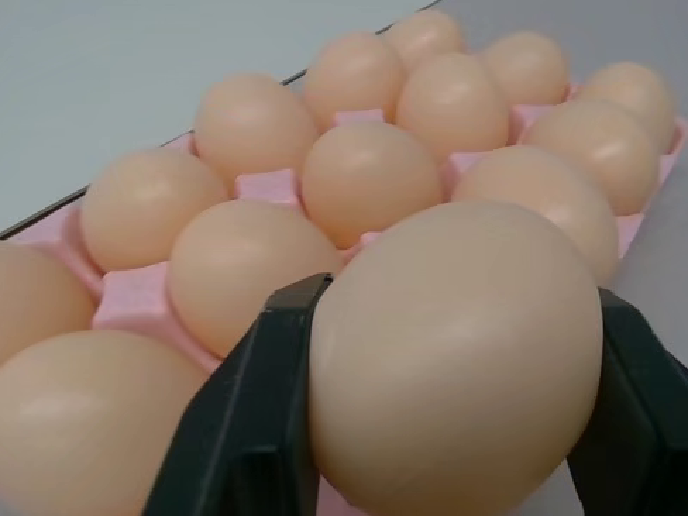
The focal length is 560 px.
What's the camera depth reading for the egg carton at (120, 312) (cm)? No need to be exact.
12 centimetres.
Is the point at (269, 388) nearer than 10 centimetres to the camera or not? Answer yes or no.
Yes.
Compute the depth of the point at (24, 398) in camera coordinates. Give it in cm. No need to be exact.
9 centimetres.
